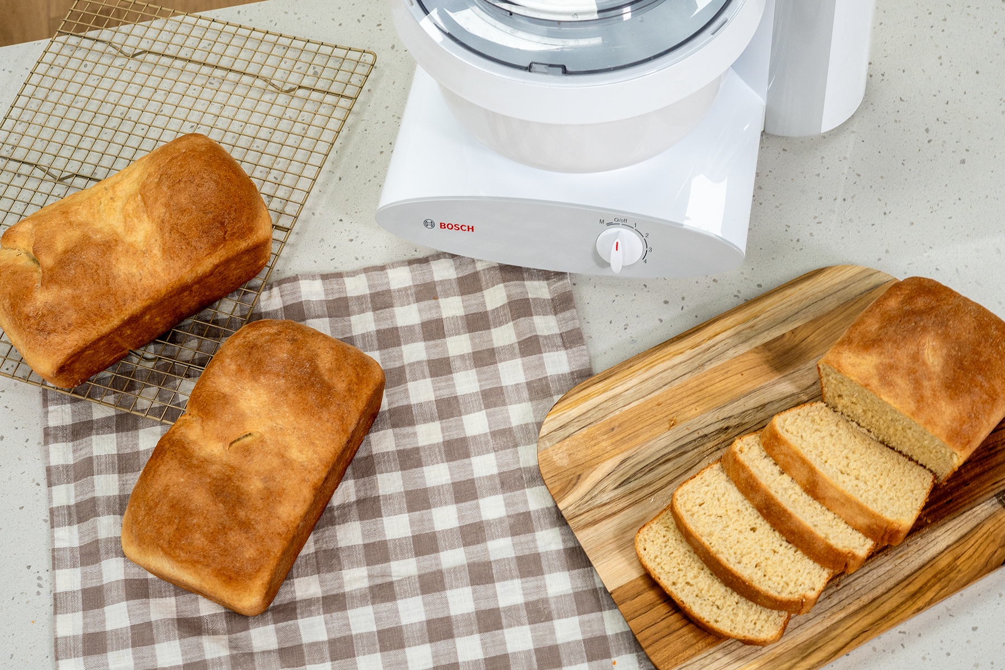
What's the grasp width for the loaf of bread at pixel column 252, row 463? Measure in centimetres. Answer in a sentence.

I'd say 11.8 cm.

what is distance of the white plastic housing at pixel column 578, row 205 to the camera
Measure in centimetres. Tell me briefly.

76.2 cm.

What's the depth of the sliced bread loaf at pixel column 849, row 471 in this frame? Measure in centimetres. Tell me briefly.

78.9 cm, roughly.

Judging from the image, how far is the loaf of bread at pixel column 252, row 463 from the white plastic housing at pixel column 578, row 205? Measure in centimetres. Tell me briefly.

Somewhere around 28.6 cm.

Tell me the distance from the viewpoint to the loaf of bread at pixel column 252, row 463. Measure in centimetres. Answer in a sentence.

I'd say 77.1 cm.

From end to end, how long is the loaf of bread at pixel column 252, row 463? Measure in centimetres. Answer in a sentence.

It measures roughly 20.3 cm.

